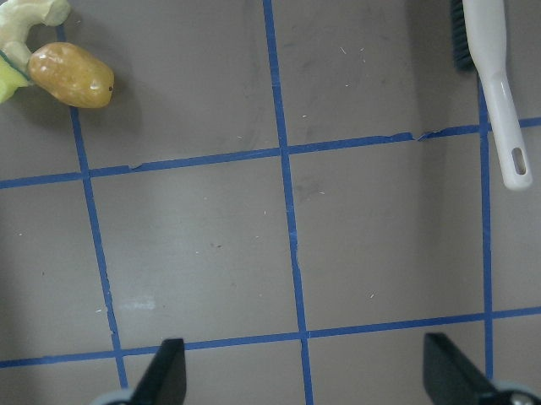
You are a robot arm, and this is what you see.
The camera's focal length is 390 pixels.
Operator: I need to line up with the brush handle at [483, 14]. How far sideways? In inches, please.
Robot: right 7.8
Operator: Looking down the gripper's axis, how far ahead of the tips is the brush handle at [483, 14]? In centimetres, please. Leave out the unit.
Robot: 25.8
